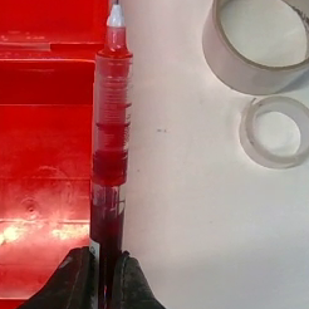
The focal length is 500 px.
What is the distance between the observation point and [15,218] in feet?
1.129

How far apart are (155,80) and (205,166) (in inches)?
2.91

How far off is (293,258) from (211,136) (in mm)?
106

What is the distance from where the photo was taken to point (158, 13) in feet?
1.270

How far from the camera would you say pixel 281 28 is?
1.282 feet

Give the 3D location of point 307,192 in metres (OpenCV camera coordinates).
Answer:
(0.111, 0.029, 0.366)

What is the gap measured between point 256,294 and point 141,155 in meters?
0.130

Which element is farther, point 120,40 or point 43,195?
point 43,195

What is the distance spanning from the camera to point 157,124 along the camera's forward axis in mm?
369

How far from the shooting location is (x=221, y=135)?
14.61 inches

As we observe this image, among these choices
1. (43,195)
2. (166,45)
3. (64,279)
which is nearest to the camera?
(64,279)

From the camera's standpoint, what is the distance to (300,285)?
0.352 meters

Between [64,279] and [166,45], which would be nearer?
[64,279]

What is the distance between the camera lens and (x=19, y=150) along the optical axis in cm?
35.4

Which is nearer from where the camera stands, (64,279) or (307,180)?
(64,279)

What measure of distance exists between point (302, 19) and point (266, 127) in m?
0.090

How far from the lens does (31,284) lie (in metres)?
0.335

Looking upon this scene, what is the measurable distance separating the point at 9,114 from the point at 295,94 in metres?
0.212

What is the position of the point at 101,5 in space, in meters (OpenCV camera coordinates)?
(-0.032, -0.087, 0.300)

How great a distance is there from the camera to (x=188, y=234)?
0.354 m

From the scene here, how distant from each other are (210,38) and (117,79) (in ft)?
0.832

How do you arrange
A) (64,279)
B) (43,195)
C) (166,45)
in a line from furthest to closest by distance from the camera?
(166,45) > (43,195) > (64,279)

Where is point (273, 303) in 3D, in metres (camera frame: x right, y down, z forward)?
(0.085, 0.106, 0.348)
